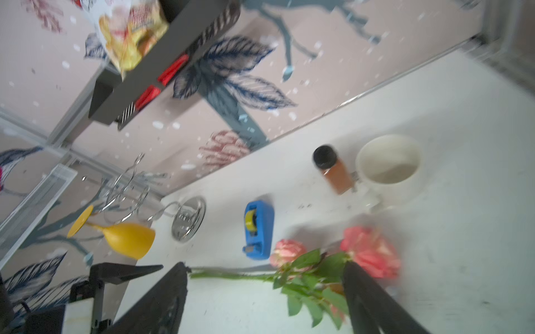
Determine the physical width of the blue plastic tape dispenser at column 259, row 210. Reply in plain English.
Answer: It's about 2.5 inches across.
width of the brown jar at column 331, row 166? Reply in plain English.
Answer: Somewhere near 1.6 inches.
